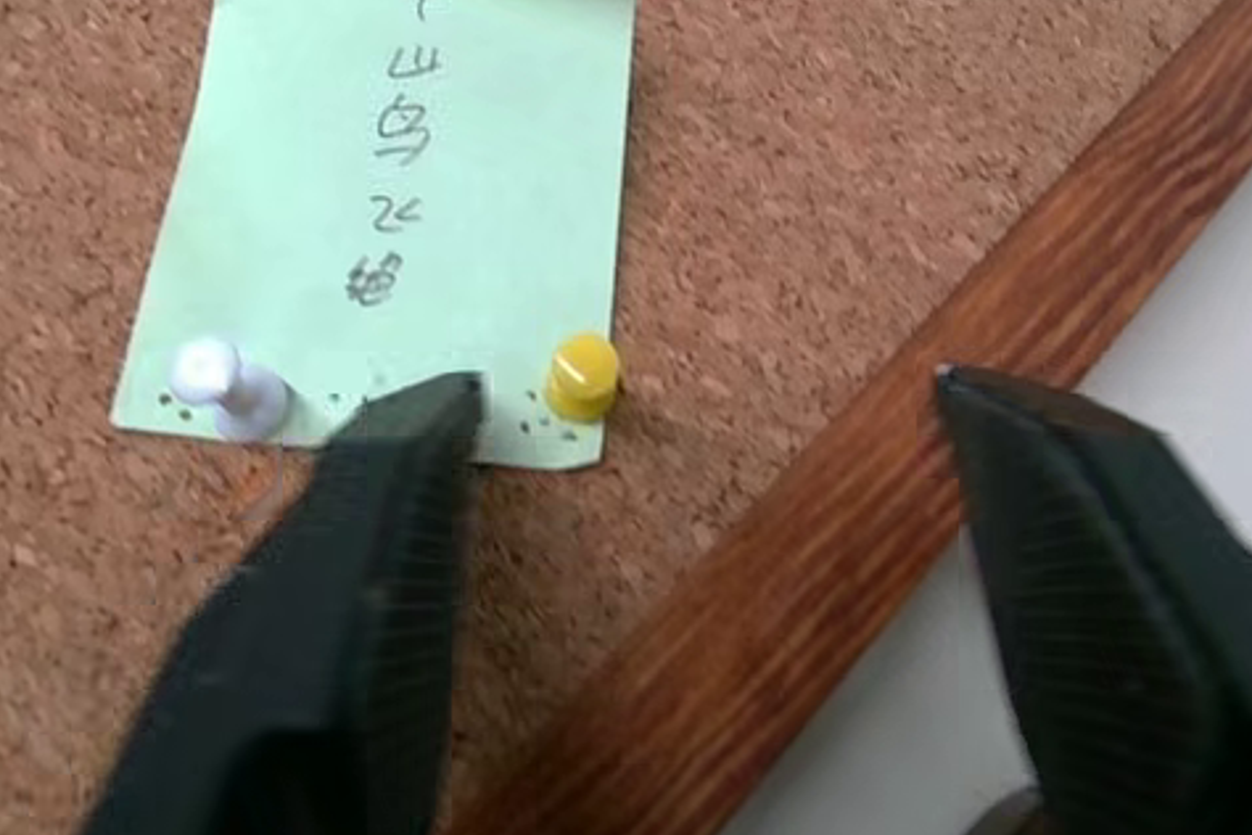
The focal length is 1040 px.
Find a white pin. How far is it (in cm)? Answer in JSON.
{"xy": [246, 395], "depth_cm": 10.2}
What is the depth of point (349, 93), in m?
0.125
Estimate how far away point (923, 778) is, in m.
0.110
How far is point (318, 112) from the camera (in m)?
0.124
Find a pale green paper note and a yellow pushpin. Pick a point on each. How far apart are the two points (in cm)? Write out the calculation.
Pale green paper note: pixel (376, 244), depth ≈ 11.8 cm
Yellow pushpin: pixel (582, 387), depth ≈ 10.5 cm
Offset across the image ≈ 2.8 cm
Depth offset = 11.8 - 10.5 = 1.3 cm
Distance = sqrt(offset across the image^2 + depth offset^2) = sqrt(2.8^2 + 1.3^2) = 3.1 cm
